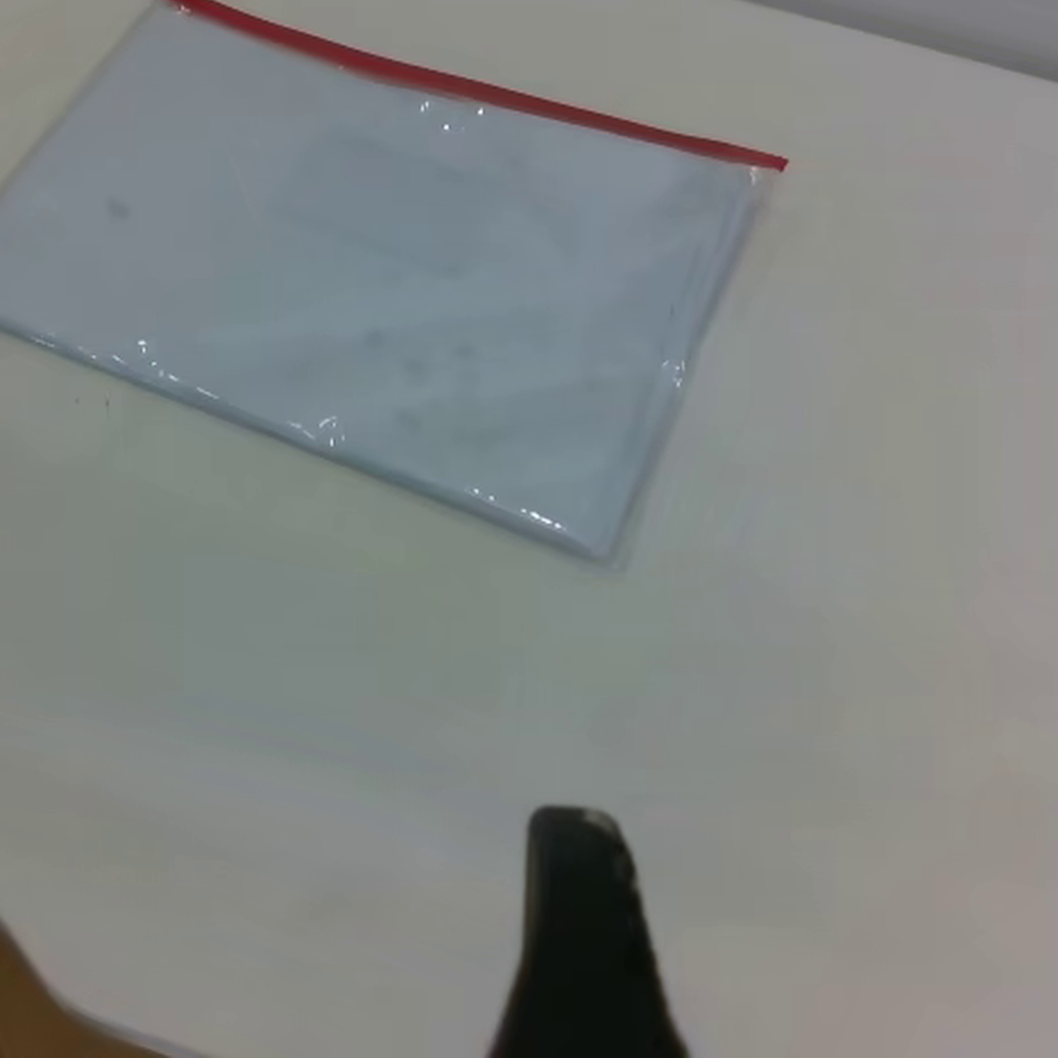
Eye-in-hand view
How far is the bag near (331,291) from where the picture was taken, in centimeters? 60.7 centimeters
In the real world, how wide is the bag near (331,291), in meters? 0.314 meters
